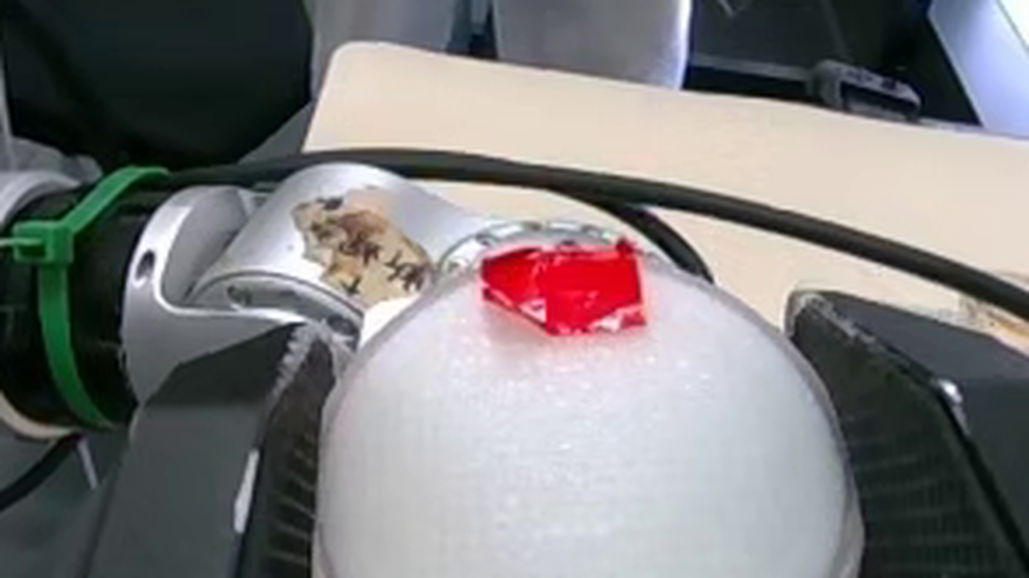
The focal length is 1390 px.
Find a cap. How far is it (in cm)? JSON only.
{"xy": [582, 541], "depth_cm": 8.2}
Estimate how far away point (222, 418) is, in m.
0.083
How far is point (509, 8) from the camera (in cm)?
119.0
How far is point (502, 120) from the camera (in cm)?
69.1
